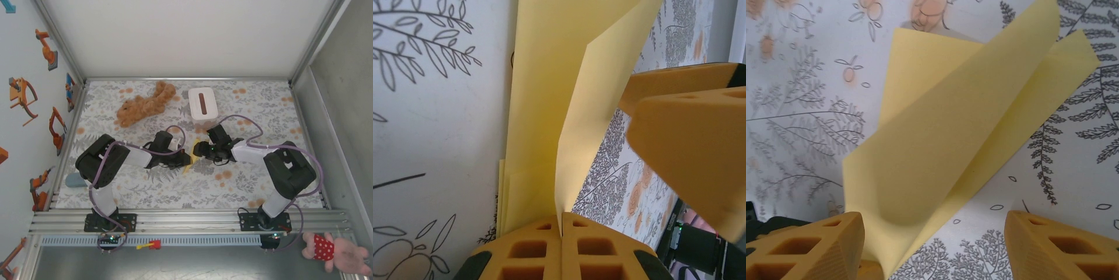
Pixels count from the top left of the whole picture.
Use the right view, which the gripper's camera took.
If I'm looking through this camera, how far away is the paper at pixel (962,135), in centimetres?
I'd say 9.2 centimetres.
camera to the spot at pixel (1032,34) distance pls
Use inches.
About 3.0 inches from the camera.
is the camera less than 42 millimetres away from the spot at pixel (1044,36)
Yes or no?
no
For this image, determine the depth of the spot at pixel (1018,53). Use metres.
About 0.079 metres.
